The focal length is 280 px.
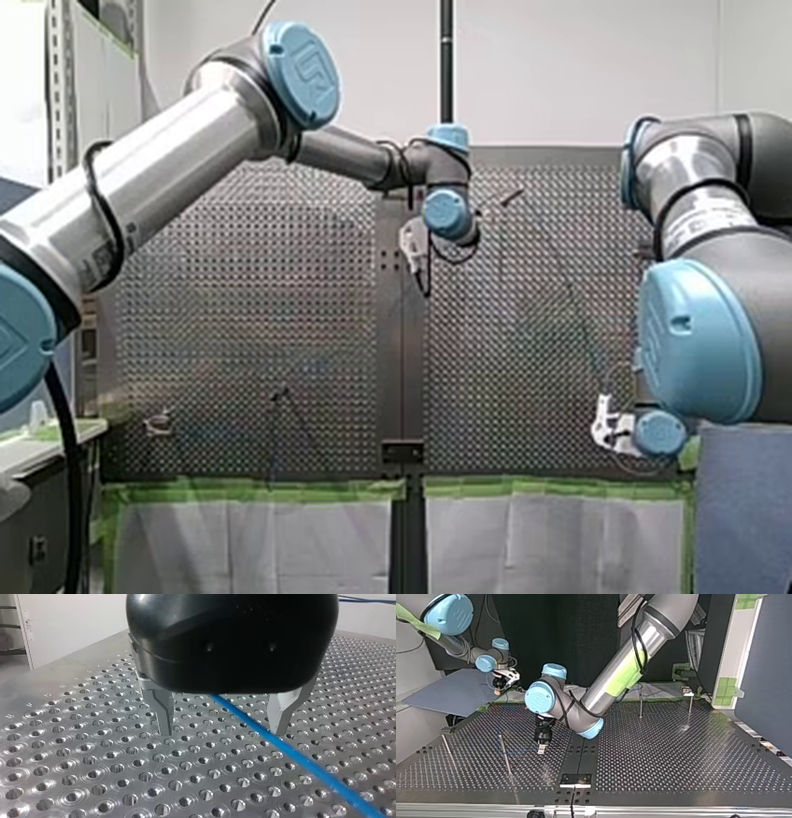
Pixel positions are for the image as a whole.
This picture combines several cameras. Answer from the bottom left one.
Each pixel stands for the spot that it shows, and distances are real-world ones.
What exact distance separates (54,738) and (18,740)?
22 millimetres

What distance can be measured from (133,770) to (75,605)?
1.331 m

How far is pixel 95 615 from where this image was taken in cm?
128.6

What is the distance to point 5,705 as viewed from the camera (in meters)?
0.232

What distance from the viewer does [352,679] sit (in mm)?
375

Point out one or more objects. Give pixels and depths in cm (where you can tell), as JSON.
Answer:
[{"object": "blue cable", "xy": [290, 755]}, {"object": "perforated table", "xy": [92, 780], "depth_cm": 17.3}]

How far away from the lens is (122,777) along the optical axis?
0.585 feet

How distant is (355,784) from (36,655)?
1669mm

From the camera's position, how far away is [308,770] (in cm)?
20.4

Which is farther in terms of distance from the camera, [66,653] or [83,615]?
[66,653]

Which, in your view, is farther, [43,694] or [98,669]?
[98,669]

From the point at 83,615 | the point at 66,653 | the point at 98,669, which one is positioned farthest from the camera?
the point at 66,653

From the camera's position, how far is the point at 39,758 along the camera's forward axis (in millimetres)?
185

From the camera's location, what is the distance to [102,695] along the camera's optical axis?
0.265m

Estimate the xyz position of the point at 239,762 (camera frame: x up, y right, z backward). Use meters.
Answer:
(-0.034, 0.027, -0.203)

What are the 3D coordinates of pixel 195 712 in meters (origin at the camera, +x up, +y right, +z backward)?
(0.003, -0.005, -0.257)

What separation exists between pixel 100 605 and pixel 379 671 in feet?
3.844

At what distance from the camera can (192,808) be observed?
0.537 ft
